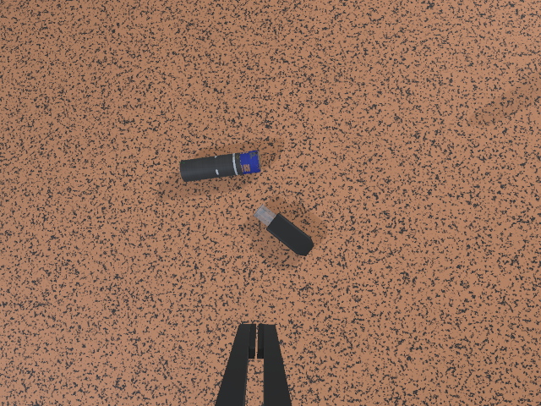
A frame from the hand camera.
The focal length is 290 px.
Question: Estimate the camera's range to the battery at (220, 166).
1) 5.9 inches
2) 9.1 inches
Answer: 2

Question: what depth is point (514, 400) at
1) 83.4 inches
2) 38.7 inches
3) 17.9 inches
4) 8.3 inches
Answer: 4

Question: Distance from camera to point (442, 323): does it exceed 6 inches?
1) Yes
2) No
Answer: 1

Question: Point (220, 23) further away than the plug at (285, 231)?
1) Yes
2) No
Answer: 1

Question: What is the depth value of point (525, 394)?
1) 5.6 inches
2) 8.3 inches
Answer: 2

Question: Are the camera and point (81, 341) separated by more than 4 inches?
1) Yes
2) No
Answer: 1

